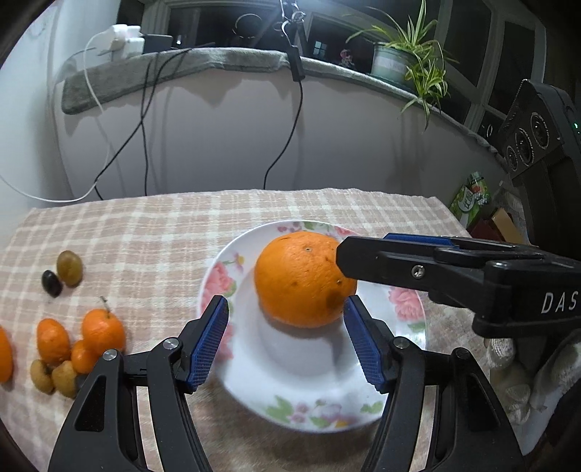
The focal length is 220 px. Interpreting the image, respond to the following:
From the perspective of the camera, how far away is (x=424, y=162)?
0.533m

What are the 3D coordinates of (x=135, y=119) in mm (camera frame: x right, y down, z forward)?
(-276, -223, 296)

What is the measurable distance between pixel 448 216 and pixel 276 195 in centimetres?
35.2

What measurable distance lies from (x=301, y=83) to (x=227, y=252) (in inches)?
13.21

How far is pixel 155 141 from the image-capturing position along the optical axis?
1.124 ft

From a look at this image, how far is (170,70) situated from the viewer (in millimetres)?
253

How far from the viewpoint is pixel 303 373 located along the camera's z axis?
5.52 inches

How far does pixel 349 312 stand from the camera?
10.8 centimetres

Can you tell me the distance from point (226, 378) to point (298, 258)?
86 mm

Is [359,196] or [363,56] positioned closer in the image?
[359,196]

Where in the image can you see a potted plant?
(399, 61)

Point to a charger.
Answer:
[125, 37]

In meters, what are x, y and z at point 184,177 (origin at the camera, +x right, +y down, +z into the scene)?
(-0.211, -0.132, 0.416)

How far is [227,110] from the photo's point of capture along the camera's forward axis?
0.345 m

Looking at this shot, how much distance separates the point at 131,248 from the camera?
0.633 feet

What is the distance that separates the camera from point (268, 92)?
0.336 m

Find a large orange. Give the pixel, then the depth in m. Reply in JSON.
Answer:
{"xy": [303, 279], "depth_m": 0.133}

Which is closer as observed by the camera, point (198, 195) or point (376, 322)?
point (376, 322)

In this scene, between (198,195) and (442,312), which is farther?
(198,195)

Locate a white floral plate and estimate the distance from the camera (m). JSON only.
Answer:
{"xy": [309, 381], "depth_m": 0.135}

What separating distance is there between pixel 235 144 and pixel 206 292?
0.339m
